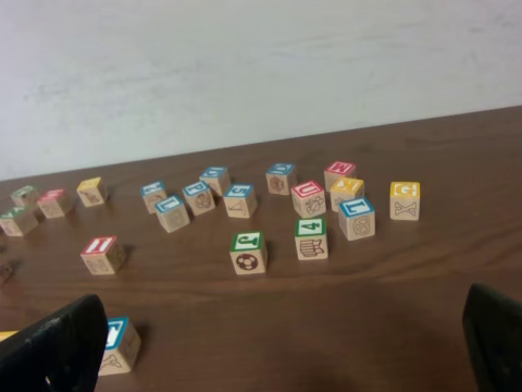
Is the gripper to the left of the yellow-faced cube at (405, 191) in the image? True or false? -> true
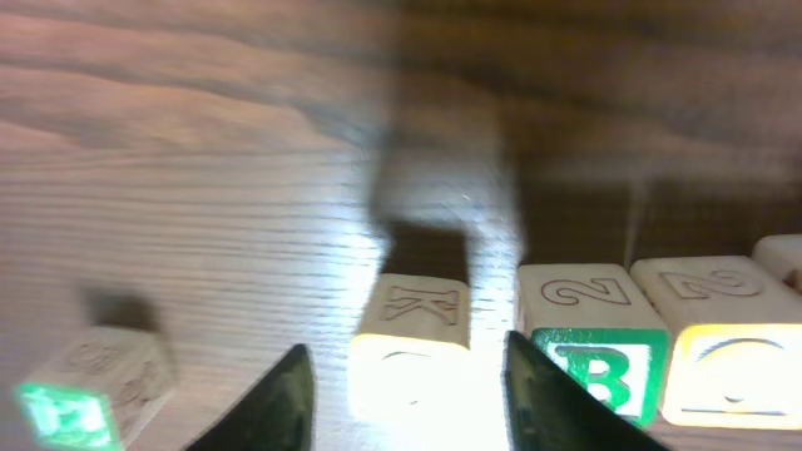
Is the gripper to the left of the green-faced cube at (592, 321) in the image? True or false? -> true
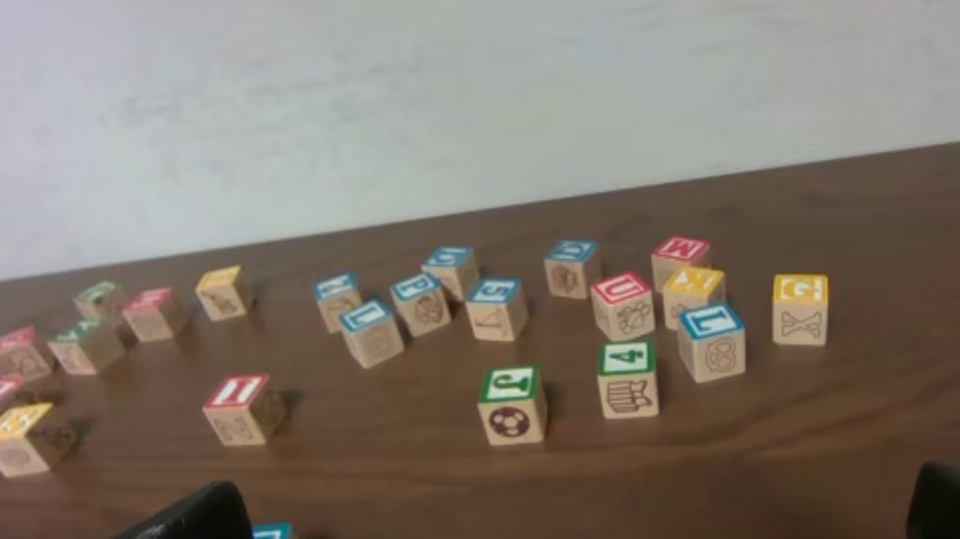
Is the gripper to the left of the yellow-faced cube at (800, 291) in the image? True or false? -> true
